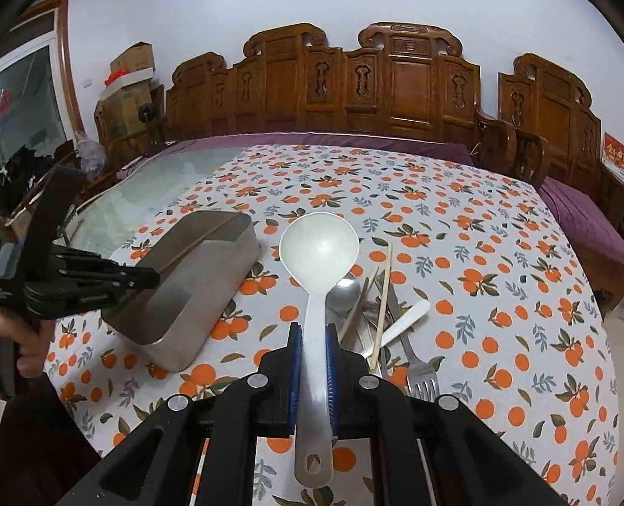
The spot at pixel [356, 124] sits 1189 millimetres from the camera.
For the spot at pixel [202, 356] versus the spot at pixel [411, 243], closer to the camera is the spot at pixel [202, 356].
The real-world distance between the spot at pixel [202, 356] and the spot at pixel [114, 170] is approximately 1918 millimetres.
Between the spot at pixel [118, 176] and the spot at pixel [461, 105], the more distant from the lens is the spot at pixel [118, 176].
